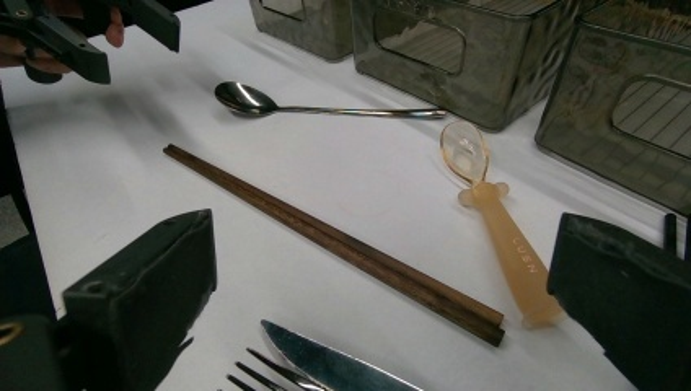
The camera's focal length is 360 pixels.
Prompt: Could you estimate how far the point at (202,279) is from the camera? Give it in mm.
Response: 80 millimeters

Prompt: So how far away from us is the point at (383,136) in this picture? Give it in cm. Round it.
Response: 25 centimeters

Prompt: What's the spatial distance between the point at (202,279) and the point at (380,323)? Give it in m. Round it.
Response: 0.10 meters

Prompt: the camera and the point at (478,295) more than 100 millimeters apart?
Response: yes

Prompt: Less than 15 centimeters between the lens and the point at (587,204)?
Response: no

